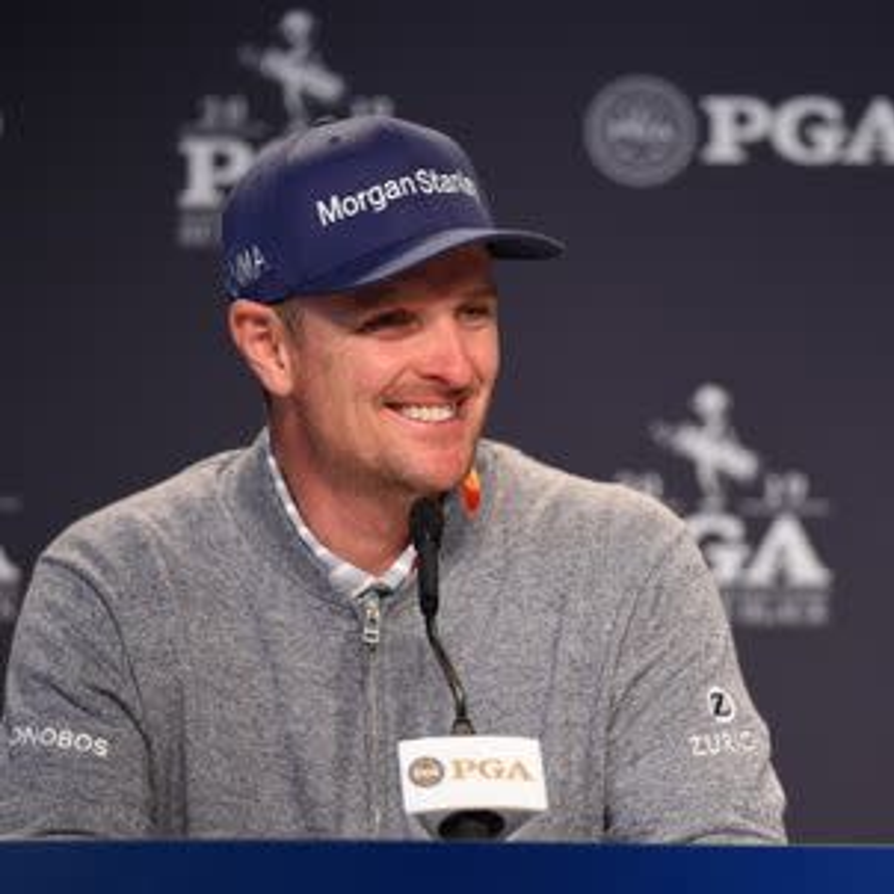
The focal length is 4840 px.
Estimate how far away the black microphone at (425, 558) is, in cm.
469.1
